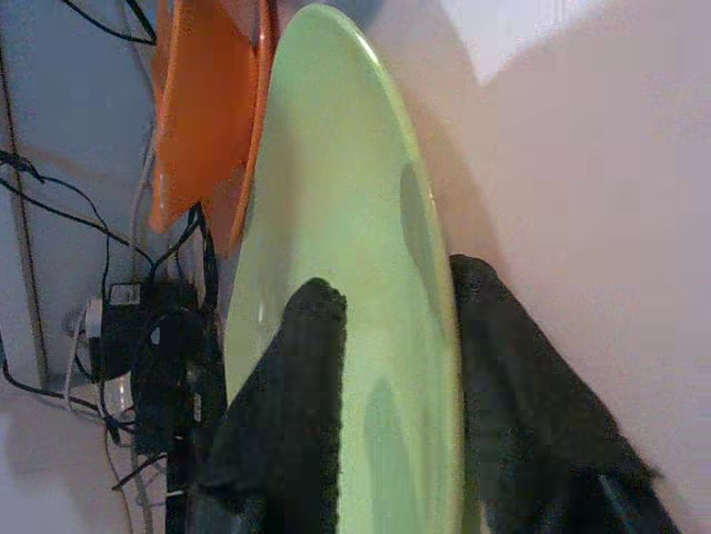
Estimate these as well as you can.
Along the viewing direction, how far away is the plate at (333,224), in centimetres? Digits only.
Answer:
17.0
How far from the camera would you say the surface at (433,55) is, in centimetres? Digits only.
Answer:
11.9
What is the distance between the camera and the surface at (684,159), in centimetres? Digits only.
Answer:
6.6
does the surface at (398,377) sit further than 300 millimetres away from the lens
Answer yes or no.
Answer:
No
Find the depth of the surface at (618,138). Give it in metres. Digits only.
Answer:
0.075
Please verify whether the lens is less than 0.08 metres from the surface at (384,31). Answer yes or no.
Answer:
No
